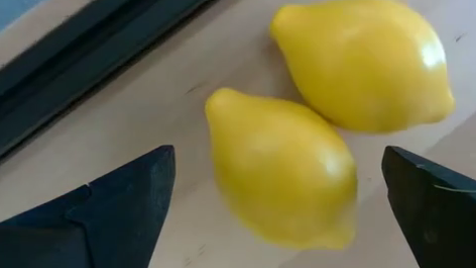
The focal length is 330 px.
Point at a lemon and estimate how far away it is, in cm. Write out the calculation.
Location: (284, 164)
Endpoints: (281, 100), (281, 244)
Apparent size = 244 − 100 = 144 px
Physical size ≈ 4.6 cm
Depth = focal length × physical size / apparent size = 330 × 4.6 / 144 = 10.5 cm
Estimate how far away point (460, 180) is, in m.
0.078
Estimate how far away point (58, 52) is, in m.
0.111
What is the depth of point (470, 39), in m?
0.136
